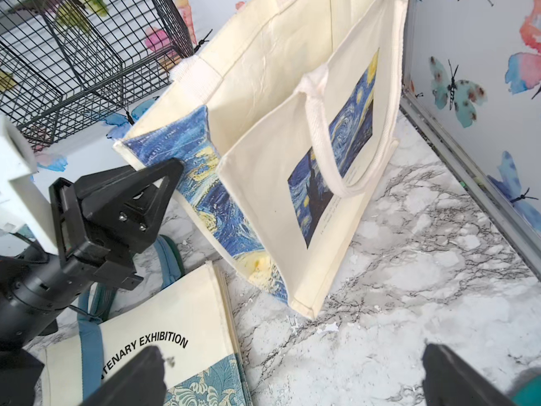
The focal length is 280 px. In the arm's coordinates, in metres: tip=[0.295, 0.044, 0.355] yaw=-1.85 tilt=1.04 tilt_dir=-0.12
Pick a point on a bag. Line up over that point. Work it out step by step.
Bag: pixel (269, 120)
Where the gripper would land: (356, 386)
Error right in the picture ≈ -0.024 m
Error up in the picture ≈ 0.150 m
Picture right, in the arm's axes = (cos(yaw), sin(yaw)) = (cos(-1.85), sin(-1.85)) = (-0.276, -0.961)
Picture up, in the arm's axes = (-sin(yaw), cos(yaw)) = (0.961, -0.276)
Move = error right * picture right + error up * picture up = -0.024 * (-0.276, -0.961) + 0.150 * (0.961, -0.276) = (0.151, -0.018) m
New position = tip + move = (0.295, 0.044) + (0.151, -0.018) = (0.446, 0.026) m
Distance to move = sqrt(0.151^2 + (-0.018)^2) = 0.152 m
Already lined up (within 0.02 m)? 0.152 >= 0.02, so no
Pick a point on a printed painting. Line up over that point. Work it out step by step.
Printed painting: pixel (311, 194)
Where the gripper would land: (356, 386)
Error right in the picture ≈ -0.016 m
Error up in the picture ≈ 0.166 m
Picture right, in the arm's axes = (cos(yaw), sin(yaw)) = (cos(-1.85), sin(-1.85)) = (-0.276, -0.961)
Picture up, in the arm's axes = (-sin(yaw), cos(yaw)) = (0.961, -0.276)
Move = error right * picture right + error up * picture up = -0.016 * (-0.276, -0.961) + 0.166 * (0.961, -0.276) = (0.164, -0.030) m
New position = tip + move = (0.295, 0.044) + (0.164, -0.030) = (0.459, 0.014) m
Distance to move = sqrt(0.164^2 + (-0.030)^2) = 0.167 m
Already lined up (within 0.02 m)? 0.167 >= 0.02, so no
